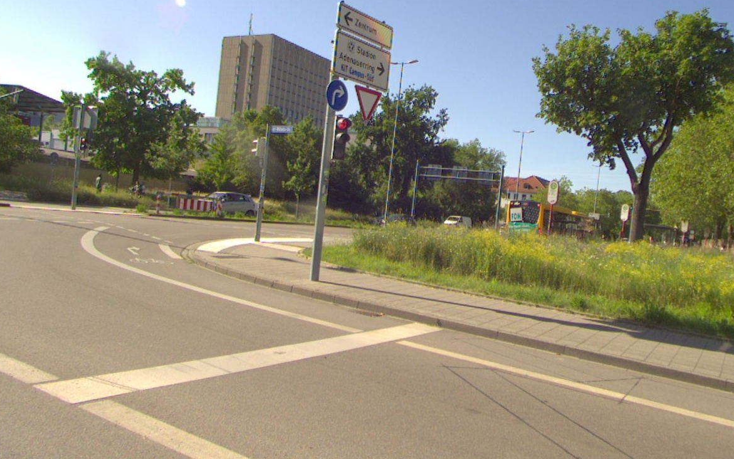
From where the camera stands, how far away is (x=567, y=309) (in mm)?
11582

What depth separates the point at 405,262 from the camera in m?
15.1

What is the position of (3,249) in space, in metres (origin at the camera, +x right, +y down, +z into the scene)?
(-7.08, 0.37, 12.29)

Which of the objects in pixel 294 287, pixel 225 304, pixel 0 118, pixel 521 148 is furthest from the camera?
pixel 521 148

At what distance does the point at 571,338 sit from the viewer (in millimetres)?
9231

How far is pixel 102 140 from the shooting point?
50.6m

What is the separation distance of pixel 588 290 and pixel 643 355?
4.57 metres

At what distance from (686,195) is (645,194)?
31.0 meters

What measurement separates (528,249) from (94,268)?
31.2 feet

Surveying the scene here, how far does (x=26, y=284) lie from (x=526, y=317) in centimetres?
779

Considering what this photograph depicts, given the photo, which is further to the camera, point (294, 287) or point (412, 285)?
point (412, 285)

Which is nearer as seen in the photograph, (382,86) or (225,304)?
(225,304)

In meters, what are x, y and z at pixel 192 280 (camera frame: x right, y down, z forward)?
(-3.20, 0.91, 11.47)

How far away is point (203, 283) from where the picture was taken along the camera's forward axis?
1117 cm

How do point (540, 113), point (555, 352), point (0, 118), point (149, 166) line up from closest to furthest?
point (555, 352)
point (540, 113)
point (0, 118)
point (149, 166)

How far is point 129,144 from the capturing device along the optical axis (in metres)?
50.0

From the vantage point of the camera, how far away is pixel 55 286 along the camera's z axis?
8.97 m

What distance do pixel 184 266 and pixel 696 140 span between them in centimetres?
4494

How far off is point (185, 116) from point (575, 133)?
3723 cm

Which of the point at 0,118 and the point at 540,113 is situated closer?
the point at 540,113

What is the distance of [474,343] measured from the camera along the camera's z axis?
8.61m

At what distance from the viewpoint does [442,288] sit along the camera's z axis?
12826 mm

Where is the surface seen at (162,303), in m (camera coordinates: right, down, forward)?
(-2.83, 0.99, 8.69)
